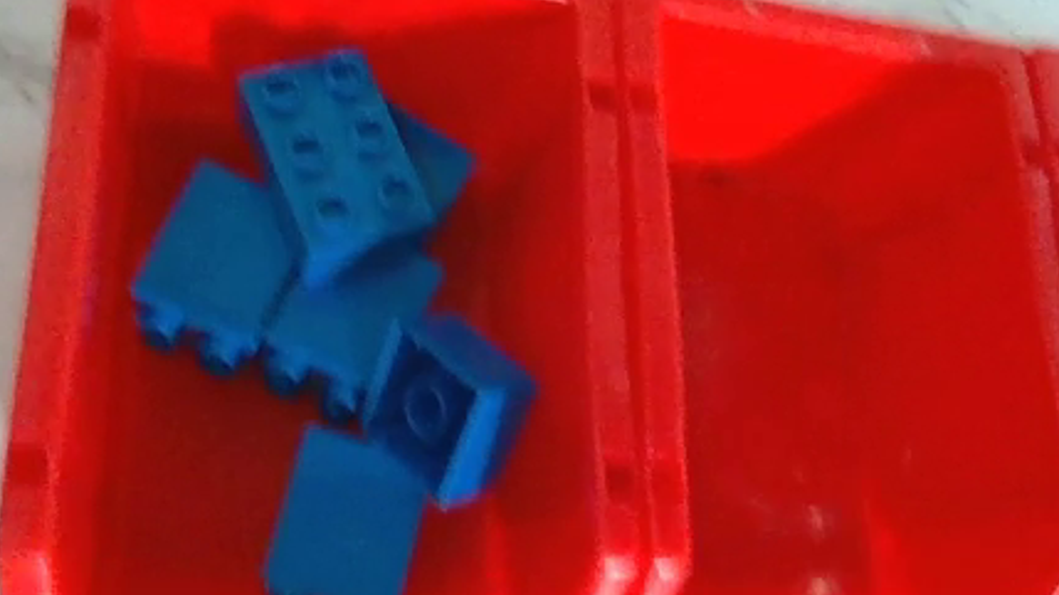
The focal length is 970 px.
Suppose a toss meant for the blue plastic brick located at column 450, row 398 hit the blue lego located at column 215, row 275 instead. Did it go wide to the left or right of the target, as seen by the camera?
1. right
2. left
2
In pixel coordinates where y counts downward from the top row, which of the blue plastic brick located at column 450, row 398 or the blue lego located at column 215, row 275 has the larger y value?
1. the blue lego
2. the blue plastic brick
2
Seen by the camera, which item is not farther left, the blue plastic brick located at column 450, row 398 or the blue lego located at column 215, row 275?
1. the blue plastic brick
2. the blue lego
1
